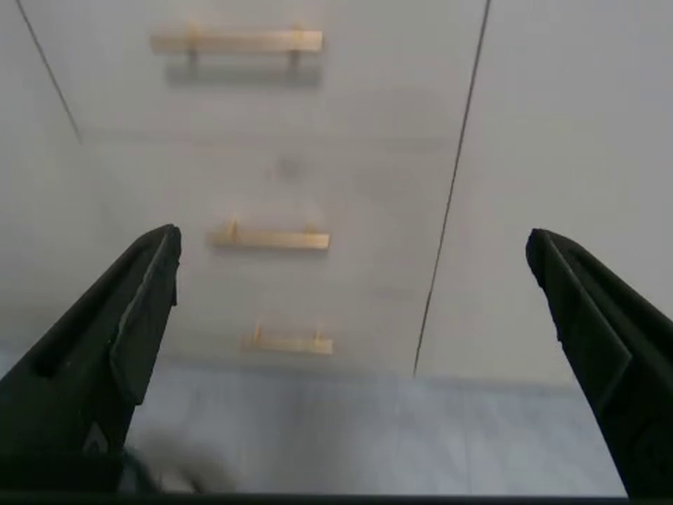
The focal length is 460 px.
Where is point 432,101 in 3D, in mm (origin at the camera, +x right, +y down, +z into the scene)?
(91, -143, 438)

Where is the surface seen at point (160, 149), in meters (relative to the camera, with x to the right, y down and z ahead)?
(-0.196, -0.115, 0.503)

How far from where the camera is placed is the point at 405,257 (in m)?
0.607

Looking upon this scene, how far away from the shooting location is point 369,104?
1.457ft

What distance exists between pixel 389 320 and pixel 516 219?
26.5 cm

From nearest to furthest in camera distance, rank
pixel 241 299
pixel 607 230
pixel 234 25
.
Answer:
pixel 234 25 < pixel 607 230 < pixel 241 299

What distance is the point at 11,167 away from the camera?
54.3cm

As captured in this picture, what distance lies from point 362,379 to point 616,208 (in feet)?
1.650

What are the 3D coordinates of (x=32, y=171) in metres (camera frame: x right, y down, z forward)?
(-0.370, -0.098, 0.544)

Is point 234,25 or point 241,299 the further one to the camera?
point 241,299

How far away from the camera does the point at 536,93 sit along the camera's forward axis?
42.7cm

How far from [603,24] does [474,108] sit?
0.118 m

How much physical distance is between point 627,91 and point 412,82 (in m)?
0.193

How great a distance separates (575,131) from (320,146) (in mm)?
253

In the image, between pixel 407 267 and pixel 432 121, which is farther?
pixel 407 267

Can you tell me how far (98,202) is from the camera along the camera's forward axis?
1.887ft

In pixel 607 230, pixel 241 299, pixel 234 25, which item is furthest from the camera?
pixel 241 299

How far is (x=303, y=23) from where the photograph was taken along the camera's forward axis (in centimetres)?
38.9

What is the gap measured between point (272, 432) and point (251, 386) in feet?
0.311

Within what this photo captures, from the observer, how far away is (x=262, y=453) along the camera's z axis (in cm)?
75.5

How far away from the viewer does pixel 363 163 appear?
1.628 ft

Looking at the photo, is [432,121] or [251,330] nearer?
[432,121]

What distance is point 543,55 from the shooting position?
40.1 cm
